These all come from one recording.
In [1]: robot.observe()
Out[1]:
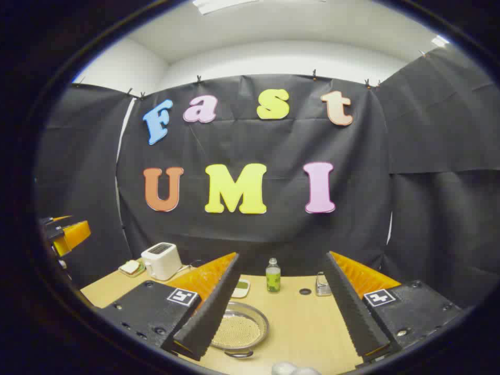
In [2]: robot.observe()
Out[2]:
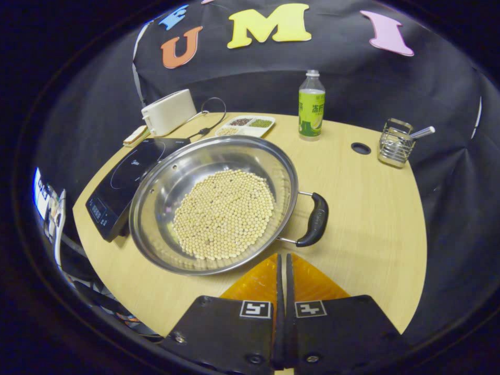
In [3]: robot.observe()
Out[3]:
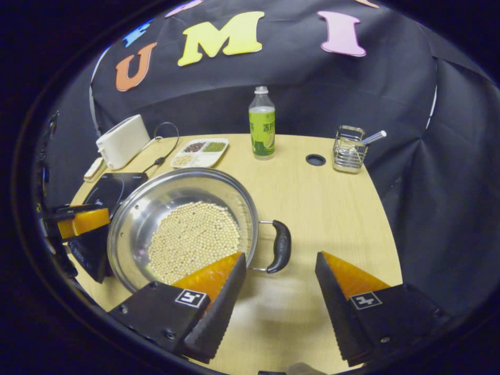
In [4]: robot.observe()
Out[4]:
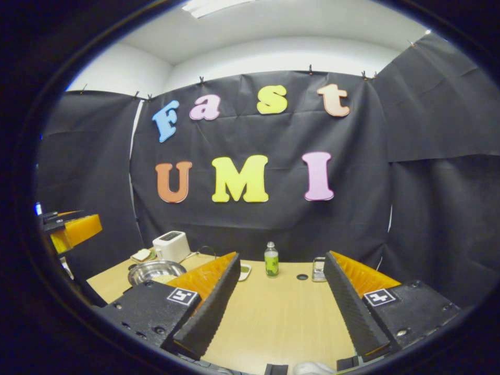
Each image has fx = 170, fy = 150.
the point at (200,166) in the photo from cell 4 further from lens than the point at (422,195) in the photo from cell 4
Yes.

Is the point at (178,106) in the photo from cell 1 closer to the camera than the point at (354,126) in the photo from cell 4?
No.

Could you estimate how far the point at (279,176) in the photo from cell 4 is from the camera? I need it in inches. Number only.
36.2

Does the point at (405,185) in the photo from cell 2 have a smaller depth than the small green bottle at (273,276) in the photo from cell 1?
Yes.

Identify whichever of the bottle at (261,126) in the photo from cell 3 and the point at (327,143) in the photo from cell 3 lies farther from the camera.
point at (327,143) in the photo from cell 3

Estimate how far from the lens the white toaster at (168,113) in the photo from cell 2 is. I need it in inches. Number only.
21.6

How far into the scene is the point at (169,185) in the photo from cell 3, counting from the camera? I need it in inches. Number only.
12.3

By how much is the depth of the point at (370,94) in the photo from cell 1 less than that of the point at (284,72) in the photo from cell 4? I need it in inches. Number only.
6.8

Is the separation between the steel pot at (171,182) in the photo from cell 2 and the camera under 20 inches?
Yes.

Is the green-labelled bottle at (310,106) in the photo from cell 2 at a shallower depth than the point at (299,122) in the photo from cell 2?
Yes.

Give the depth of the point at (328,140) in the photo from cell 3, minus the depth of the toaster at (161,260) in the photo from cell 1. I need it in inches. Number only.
-5.9

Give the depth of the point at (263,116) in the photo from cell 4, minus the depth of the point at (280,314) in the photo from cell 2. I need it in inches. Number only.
34.6

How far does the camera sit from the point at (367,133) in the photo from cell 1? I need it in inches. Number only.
29.1

